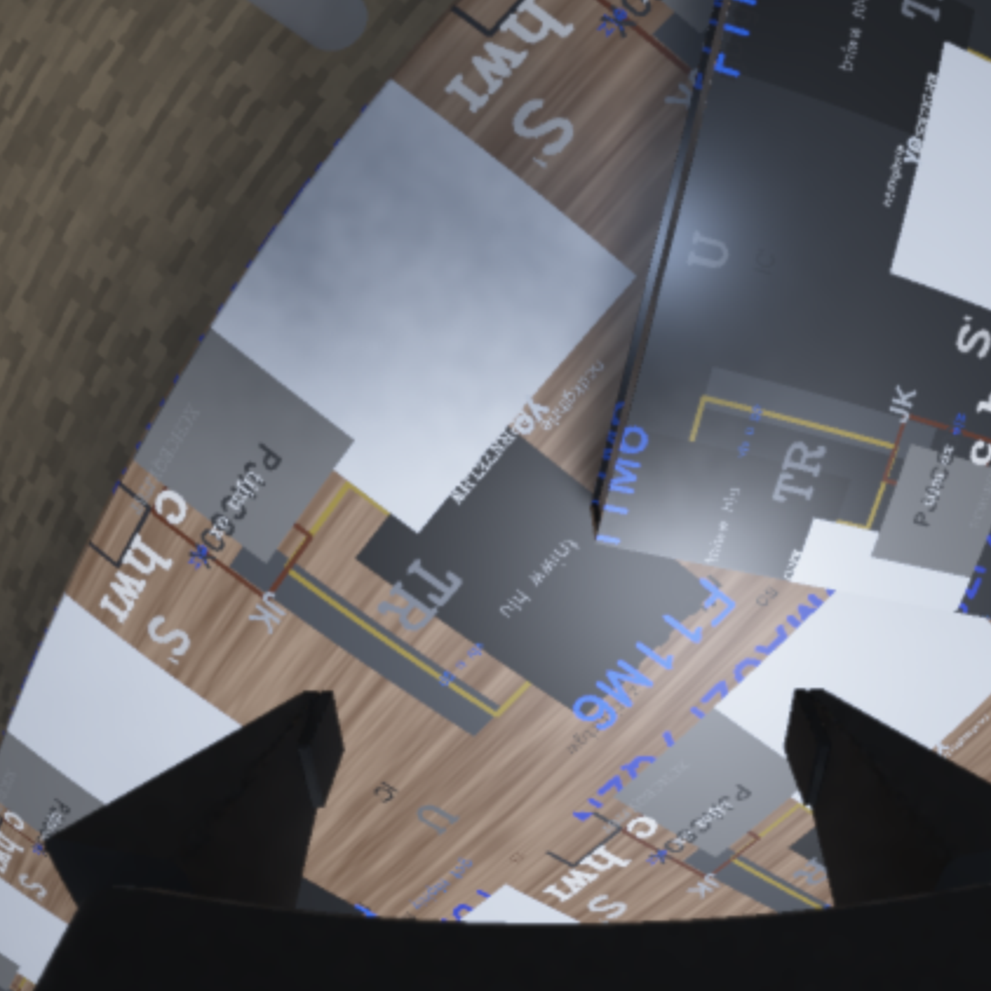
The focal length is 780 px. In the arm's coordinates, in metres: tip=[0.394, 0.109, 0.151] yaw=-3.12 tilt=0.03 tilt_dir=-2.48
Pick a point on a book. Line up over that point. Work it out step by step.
Book: pixel (963, 315)
Where the gripper would land: (556, 536)
Error right in the image ≈ 0.100 m
Error up in the image ≈ 0.068 m
Image right, in the arm's axes = (cos(yaw), sin(yaw)) = (cos(-3.12), sin(-3.12)) = (-1.000, -0.022)
Image up, in the arm's axes = (-sin(yaw), cos(yaw)) = (0.022, -1.000)
Move = error right × image right + error up × image up = 0.100 × (-1.000, -0.022) + 0.068 × (0.022, -1.000) = (-0.099, -0.070) m
Target = tip + move = (0.394, 0.109) + (-0.099, -0.070) = (0.295, 0.039) m
Length of the move = √((-0.099)² + (-0.070)²) = 0.121 m
Already lined up (within 0.02 m)? 0.121 ≥ 0.02, so no
